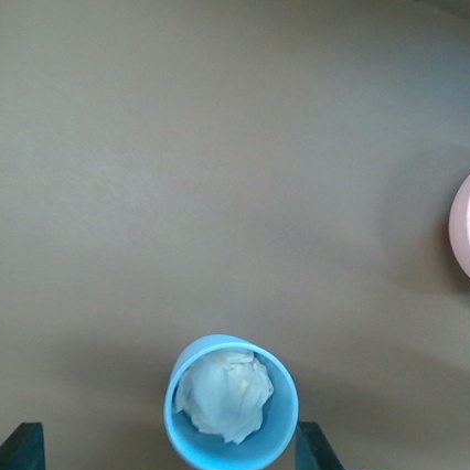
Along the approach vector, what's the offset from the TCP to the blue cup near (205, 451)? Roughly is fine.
That'd be 4 in.
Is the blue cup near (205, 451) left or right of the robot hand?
Confirmed: right.
